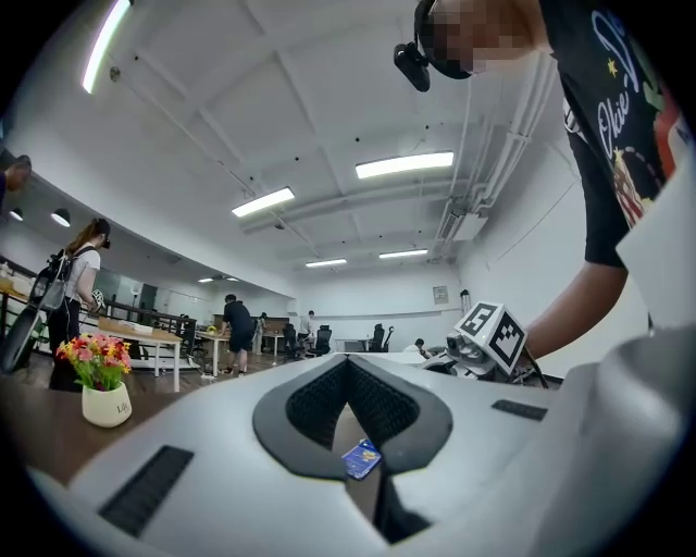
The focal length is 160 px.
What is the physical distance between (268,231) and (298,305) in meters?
2.88

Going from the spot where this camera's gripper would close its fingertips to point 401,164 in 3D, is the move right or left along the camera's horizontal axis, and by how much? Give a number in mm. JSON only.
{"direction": "right", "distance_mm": 642}

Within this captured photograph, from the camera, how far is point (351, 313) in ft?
17.02

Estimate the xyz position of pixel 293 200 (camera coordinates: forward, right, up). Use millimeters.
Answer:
(3185, -1104, 1590)

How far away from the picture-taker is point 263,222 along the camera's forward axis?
3.54m

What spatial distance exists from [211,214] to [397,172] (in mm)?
3862

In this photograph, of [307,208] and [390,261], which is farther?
[390,261]

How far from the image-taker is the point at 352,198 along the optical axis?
9.667ft

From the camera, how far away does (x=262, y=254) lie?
440.9 centimetres

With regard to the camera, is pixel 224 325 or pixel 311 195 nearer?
pixel 224 325

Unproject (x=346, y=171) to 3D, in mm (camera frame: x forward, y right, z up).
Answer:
(2586, 13, 1838)

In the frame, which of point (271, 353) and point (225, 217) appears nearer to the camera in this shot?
point (225, 217)

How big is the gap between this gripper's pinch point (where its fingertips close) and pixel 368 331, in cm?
513.0

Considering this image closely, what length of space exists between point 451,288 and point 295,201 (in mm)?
4898

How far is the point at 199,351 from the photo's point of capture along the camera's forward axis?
3.26 m

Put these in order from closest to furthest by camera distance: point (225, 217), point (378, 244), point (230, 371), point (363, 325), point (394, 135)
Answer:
point (394, 135), point (230, 371), point (225, 217), point (378, 244), point (363, 325)

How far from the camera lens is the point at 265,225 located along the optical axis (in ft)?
11.92

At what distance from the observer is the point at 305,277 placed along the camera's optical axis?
6011 millimetres

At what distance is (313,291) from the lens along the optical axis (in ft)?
18.93

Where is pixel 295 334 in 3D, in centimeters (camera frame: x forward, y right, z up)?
(446.5, -145.0, -168.3)

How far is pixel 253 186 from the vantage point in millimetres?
2771

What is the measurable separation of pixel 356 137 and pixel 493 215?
2896mm

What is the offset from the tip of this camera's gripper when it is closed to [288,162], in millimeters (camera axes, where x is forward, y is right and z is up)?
(2278, -977, 1992)

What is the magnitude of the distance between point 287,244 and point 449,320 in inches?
208.20

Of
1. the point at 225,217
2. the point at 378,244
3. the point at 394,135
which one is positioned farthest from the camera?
the point at 378,244

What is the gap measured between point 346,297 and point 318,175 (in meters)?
3.74

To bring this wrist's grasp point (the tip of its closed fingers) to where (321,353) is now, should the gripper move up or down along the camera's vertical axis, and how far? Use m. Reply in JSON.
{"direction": "down", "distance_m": 2.004}
